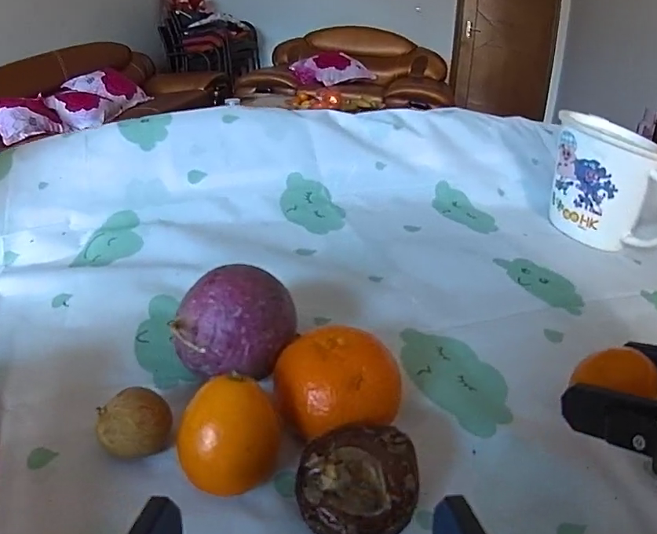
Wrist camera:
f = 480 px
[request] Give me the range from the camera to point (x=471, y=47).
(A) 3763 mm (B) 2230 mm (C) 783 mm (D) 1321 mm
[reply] (A) 3763 mm
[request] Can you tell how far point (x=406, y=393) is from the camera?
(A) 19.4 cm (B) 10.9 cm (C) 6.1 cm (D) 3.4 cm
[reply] (A) 19.4 cm
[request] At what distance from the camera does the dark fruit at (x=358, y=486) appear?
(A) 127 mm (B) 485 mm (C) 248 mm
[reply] (A) 127 mm
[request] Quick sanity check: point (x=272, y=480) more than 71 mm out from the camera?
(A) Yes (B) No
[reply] (A) Yes
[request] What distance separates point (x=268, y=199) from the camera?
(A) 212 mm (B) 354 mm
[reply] (B) 354 mm
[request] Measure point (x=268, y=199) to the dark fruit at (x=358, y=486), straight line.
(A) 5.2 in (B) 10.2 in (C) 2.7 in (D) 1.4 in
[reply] (B) 10.2 in
